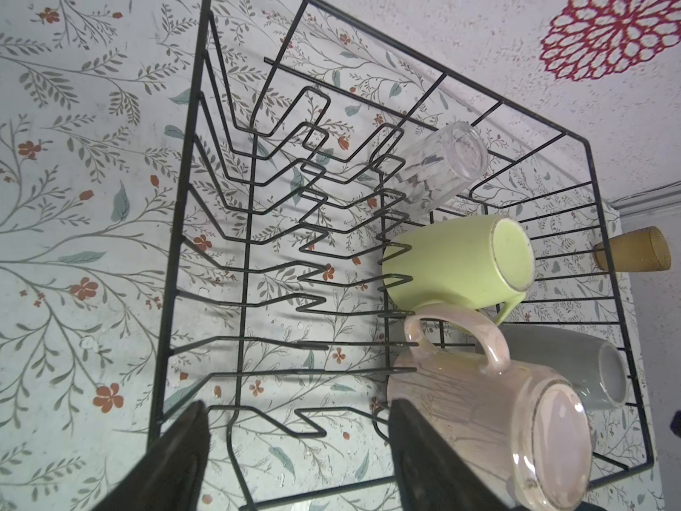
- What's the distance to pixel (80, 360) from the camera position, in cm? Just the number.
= 18.0
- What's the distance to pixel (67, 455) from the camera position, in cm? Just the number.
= 16.9
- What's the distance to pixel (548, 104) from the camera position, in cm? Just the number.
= 54.9
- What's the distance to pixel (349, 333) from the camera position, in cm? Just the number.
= 30.3
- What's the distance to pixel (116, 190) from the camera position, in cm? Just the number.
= 21.0
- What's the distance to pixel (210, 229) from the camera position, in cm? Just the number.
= 24.6
